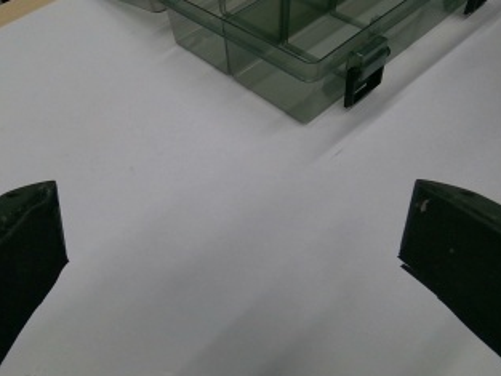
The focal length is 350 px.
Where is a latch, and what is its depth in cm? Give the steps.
Position in the image: (367, 60)
Opposite edges: (354, 103), (374, 37)
Size in pixels = √((374 - 354)² + (103 - 37)²) = 69 px
True size ≈ 3.5 cm
Depth = focal length × true size / size in pixels = 350 × 3.5 / 69 = 17.8 cm
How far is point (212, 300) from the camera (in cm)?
14.8
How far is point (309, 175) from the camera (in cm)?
17.6
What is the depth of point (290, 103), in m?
0.193
